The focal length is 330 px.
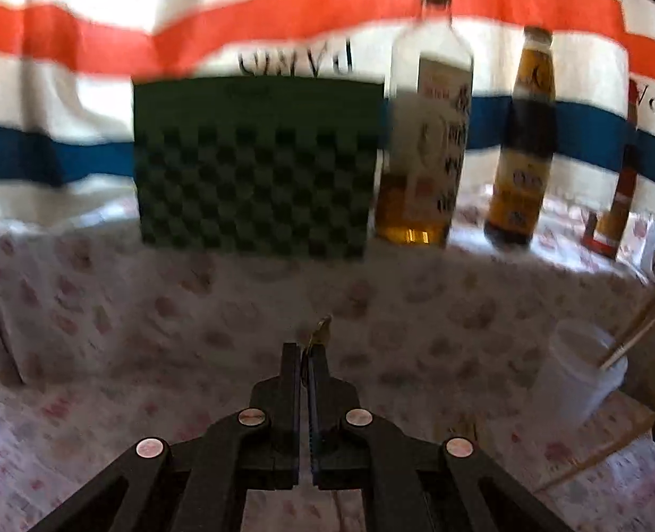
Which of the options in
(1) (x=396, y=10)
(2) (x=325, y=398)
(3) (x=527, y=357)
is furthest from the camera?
(3) (x=527, y=357)

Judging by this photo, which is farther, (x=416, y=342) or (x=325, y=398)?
(x=416, y=342)

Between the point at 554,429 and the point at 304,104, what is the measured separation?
0.361 m

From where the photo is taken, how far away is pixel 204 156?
0.662ft

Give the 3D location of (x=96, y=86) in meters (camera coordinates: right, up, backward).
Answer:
(-0.216, 0.175, -0.218)

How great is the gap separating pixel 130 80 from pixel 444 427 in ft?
1.481

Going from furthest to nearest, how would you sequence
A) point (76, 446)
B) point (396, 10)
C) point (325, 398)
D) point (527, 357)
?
1. point (527, 357)
2. point (396, 10)
3. point (76, 446)
4. point (325, 398)

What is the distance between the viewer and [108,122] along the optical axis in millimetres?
236

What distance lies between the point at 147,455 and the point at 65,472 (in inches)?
9.29

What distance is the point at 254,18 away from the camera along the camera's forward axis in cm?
23.8

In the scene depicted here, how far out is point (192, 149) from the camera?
0.199 m

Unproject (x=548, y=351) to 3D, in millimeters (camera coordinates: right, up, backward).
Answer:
(212, -80, -251)

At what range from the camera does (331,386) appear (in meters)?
0.094

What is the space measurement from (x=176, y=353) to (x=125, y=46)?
1.051 ft

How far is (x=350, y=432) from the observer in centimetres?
7.4

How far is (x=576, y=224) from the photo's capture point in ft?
1.262

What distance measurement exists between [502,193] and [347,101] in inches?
8.09

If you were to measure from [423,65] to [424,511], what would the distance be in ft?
0.863

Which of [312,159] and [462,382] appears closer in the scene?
[312,159]

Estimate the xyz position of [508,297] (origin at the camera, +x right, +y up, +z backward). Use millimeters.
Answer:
(180, -30, -288)

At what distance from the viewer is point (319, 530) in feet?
0.566

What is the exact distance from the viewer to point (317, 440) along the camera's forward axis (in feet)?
0.240

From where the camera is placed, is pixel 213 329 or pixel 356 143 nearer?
pixel 356 143
